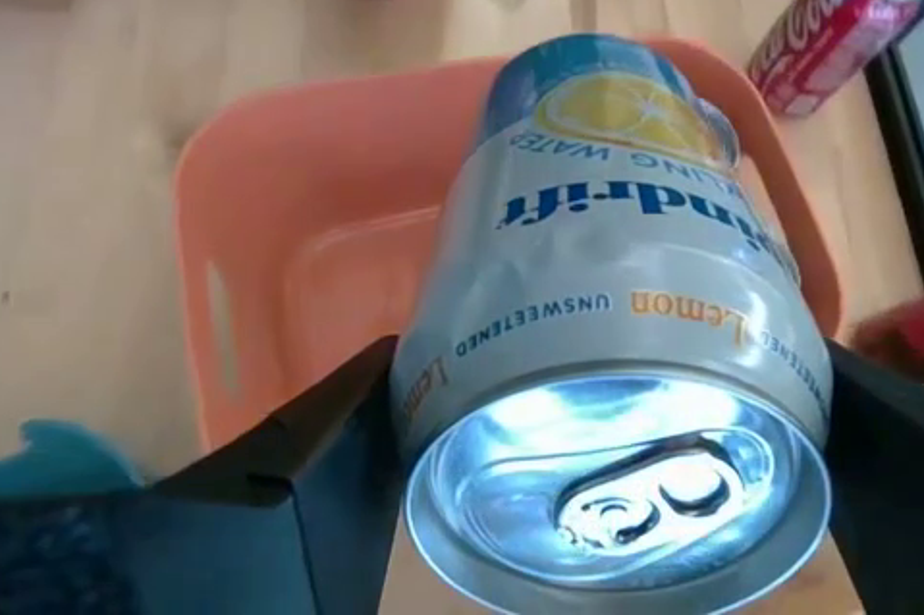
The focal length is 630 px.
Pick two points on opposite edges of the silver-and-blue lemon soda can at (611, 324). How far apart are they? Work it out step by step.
True span ~ 5.5 cm
Edges: (411, 324), (815, 324)
Span in the image = 815 - 411 = 404 px
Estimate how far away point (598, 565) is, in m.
0.088
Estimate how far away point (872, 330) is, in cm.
39.4
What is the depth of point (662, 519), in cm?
8.2
